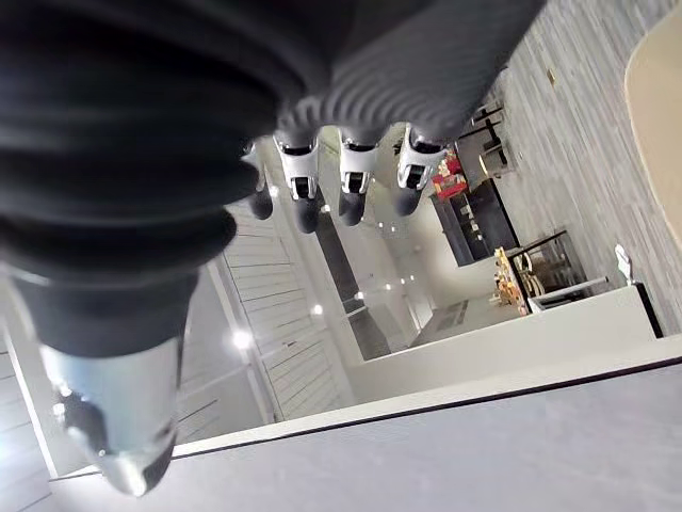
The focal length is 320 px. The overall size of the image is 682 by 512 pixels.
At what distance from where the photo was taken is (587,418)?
0.491 metres

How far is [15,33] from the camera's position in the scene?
0.040 meters

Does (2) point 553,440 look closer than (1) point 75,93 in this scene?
No

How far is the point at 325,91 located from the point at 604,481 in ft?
2.300

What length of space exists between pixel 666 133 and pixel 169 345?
21.51 inches

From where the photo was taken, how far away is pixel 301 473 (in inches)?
29.26

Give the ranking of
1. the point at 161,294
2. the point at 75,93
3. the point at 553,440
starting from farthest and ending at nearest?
the point at 553,440, the point at 161,294, the point at 75,93

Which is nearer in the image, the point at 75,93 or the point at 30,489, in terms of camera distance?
the point at 75,93

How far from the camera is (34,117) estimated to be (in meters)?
0.036

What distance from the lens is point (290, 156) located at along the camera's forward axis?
0.450ft

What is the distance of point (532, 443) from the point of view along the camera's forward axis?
0.529m

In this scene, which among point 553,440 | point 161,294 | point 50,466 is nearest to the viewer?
point 161,294

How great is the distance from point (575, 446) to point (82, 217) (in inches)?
26.90

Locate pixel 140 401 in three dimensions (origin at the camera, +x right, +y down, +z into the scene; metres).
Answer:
(-0.047, 0.032, 0.079)

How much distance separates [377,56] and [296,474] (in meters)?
0.861

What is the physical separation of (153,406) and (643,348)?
0.714 m

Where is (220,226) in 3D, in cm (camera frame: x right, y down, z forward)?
(-2.0, -0.8, 5.9)

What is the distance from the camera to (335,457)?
0.698 meters

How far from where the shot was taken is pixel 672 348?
1.550ft

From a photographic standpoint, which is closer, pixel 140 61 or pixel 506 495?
pixel 140 61

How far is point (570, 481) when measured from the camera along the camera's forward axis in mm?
509

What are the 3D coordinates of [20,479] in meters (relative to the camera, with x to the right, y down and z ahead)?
(-1.348, 0.913, 1.368)

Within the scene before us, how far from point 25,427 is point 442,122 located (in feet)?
6.895
